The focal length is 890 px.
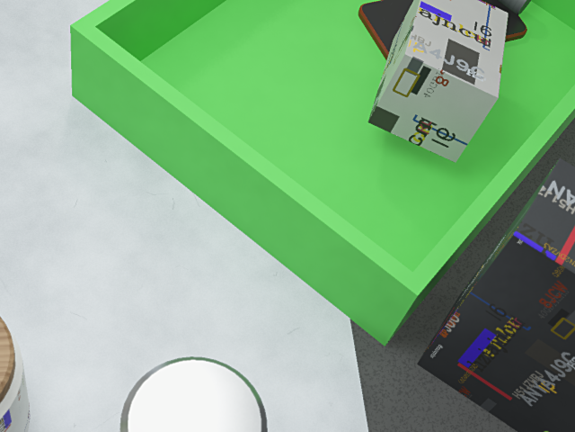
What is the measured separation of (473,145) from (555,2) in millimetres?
195

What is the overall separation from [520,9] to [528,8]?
0.129 ft

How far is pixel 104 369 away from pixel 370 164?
259 millimetres

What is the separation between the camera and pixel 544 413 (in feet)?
1.853

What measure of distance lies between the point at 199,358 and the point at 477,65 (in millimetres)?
316

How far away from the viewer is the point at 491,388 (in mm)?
579

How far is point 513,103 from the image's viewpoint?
2.486 feet

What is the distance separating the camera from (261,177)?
58.2cm

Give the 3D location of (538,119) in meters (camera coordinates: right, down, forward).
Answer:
(0.213, -0.082, 0.753)

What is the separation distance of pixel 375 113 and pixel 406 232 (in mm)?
91

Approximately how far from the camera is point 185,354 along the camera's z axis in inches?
22.96

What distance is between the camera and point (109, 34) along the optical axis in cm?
64.3

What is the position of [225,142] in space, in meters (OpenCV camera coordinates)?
(-0.041, -0.048, 0.588)

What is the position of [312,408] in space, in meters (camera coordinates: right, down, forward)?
(0.016, 0.124, 0.579)

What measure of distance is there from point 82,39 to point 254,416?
305mm

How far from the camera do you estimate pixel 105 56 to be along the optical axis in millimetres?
613

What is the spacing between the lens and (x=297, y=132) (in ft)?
2.287

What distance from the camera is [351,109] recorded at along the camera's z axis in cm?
72.0
